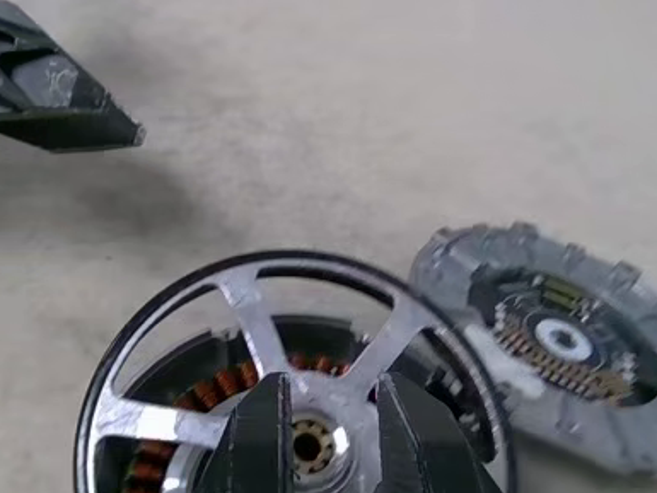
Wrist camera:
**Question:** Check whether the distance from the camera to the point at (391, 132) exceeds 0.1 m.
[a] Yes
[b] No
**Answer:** a

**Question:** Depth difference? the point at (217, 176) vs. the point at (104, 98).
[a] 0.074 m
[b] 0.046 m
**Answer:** a

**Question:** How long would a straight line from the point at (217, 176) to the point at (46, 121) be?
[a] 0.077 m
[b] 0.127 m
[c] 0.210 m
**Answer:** a

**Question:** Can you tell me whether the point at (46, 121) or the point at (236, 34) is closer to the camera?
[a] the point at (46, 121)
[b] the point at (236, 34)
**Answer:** a

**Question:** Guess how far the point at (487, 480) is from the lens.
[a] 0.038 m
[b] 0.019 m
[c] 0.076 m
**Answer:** c

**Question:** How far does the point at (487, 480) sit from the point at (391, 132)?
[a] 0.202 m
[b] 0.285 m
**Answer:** a

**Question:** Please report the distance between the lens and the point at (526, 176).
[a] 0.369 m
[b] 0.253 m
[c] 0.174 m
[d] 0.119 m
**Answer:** b

